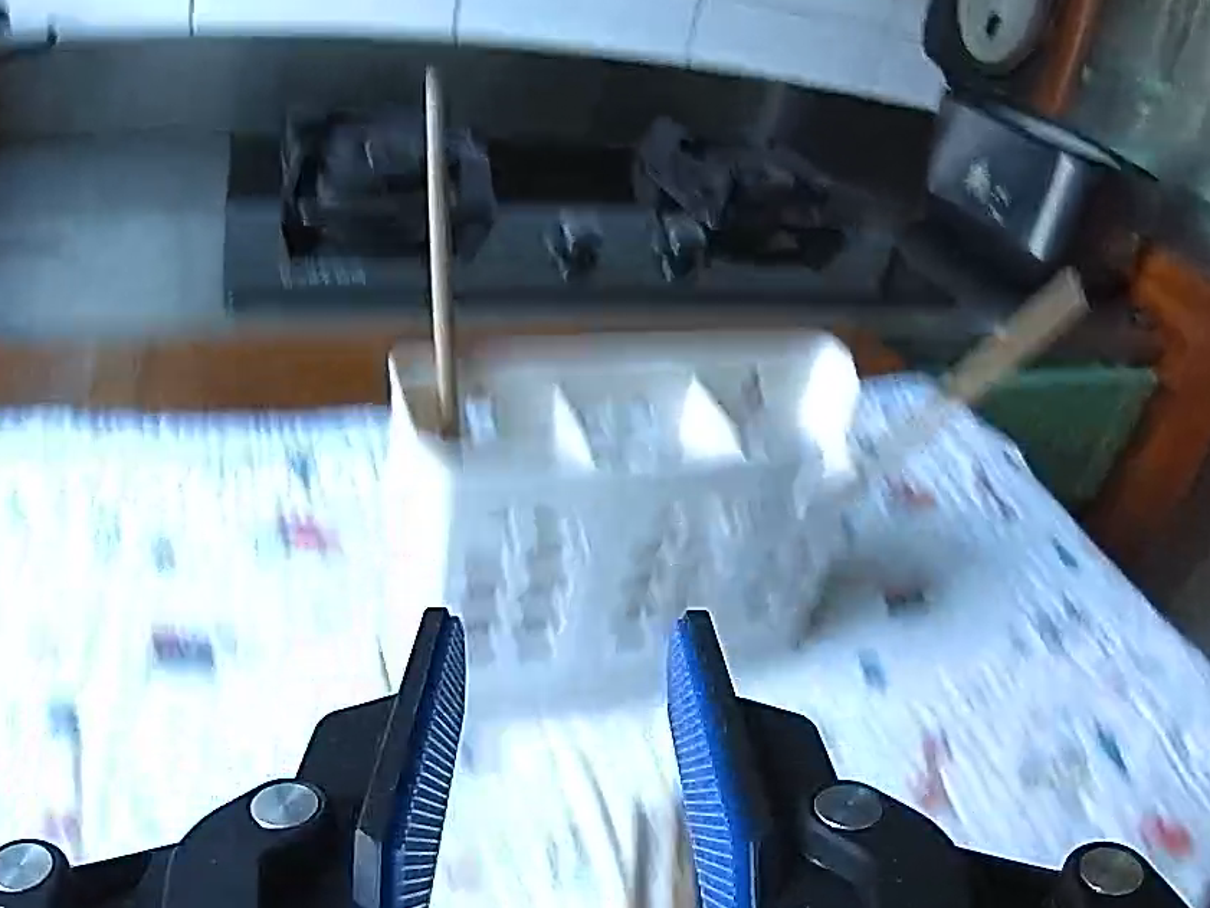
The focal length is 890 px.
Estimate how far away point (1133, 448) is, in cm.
106.8
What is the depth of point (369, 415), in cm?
52.9
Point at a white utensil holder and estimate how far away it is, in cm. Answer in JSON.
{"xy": [616, 487], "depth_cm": 29.3}
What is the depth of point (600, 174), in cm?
103.7
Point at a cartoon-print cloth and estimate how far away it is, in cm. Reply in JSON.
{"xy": [72, 629], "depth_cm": 35.0}
